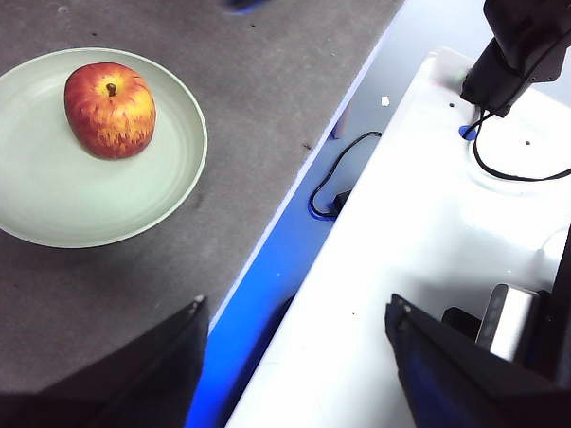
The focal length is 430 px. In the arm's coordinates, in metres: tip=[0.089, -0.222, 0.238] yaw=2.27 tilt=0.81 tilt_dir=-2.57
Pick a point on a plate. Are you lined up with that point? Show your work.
Plate: at (169, 175)
Going straight down, the gripper lands at: (259, 380)
Gap right in the image ≈ -0.088 m
Gap up in the image ≈ 0.169 m
Image right, in the arm's axes = (cos(yaw), sin(yaw)) = (cos(2.27), sin(2.27)) = (-0.644, 0.765)
Image up, in the arm's axes = (-sin(yaw), cos(yaw)) = (-0.765, -0.644)
Move = gap right · image right + gap up · image up = -0.088 · (-0.644, 0.765) + 0.169 · (-0.765, -0.644) = (-0.073, -0.176) m
New position = tip + move = (0.089, -0.222) + (-0.073, -0.176) = (0.016, -0.398) m
Distance to move = √((-0.073)² + (-0.176)²) = 0.191 m
Lined up (within 0.02 m)? 0.191 ≥ 0.02, so no
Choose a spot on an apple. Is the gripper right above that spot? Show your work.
Apple: at (110, 109)
Going straight down, the gripper lands at: (259, 380)
Gap right in the image ≈ -0.129 m
Gap up in the image ≈ 0.196 m
Image right, in the arm's axes = (cos(yaw), sin(yaw)) = (cos(2.27), sin(2.27)) = (-0.644, 0.765)
Image up, in the arm's axes = (-sin(yaw), cos(yaw)) = (-0.765, -0.644)
Move = gap right · image right + gap up · image up = -0.129 · (-0.644, 0.765) + 0.196 · (-0.765, -0.644) = (-0.067, -0.225) m
New position = tip + move = (0.089, -0.222) + (-0.067, -0.225) = (0.022, -0.447) m
Distance to move = √((-0.067)² + (-0.225)²) = 0.235 m
Lined up (within 0.02 m)? 0.235 ≥ 0.02, so no
